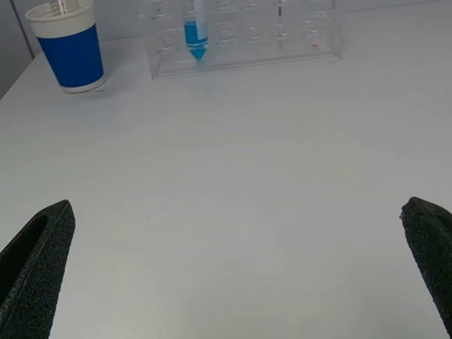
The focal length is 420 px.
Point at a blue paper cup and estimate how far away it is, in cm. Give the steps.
Position in the image: (63, 28)
Opposite edges: (45, 53), (97, 37)
Apparent size = √((97 - 45)² + (53 - 37)²) = 54 px
True size ≈ 6.3 cm
Depth = focal length · true size / apparent size = 420 · 6.3 / 54 = 49.0 cm
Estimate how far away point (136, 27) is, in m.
0.664
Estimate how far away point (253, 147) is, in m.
0.379
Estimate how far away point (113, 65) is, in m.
0.579
